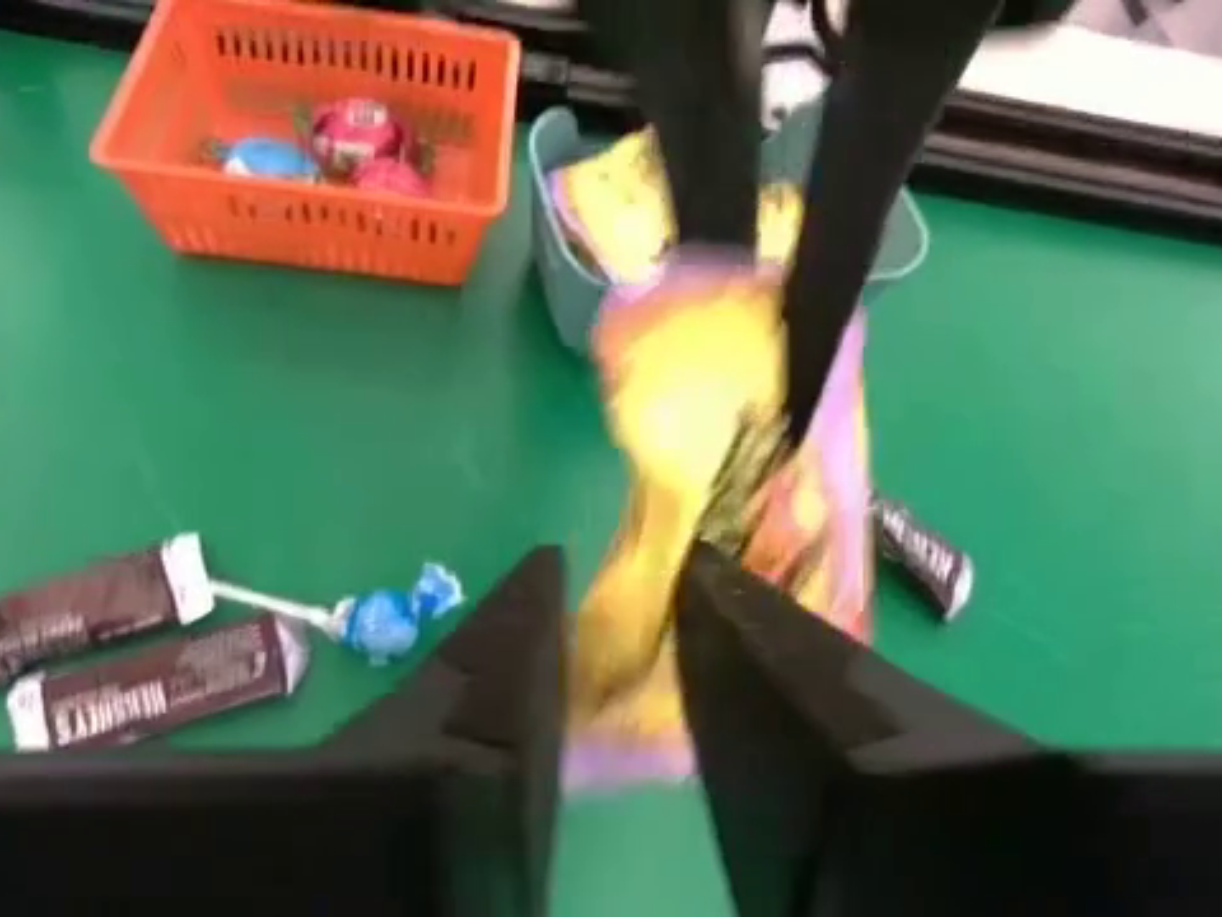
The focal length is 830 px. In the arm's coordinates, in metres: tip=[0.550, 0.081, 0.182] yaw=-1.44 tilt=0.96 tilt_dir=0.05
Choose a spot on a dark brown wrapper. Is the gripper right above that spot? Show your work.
Dark brown wrapper: at (105, 704)
Where the gripper would land: (613, 599)
Offset right in the picture ≈ -0.122 m
Offset up in the picture ≈ 0.031 m, ignoring height (the point only appears below the landing spot because of the viewpoint)
Picture right, in the arm's axes = (cos(yaw), sin(yaw)) = (cos(-1.44), sin(-1.44)) = (0.130, -0.991)
Picture up, in the arm's axes = (-sin(yaw), cos(yaw)) = (0.991, 0.130)
Move = offset right * picture right + offset up * picture up = -0.122 * (0.130, -0.991) + 0.031 * (0.991, 0.130) = (0.015, 0.125) m
Goal = tip + move = (0.550, 0.081) + (0.015, 0.125) = (0.565, 0.206) m
Distance to move = sqrt(0.015^2 + 0.125^2) = 0.126 m
Lined up (within 0.02 m)? 0.126 >= 0.02, so no
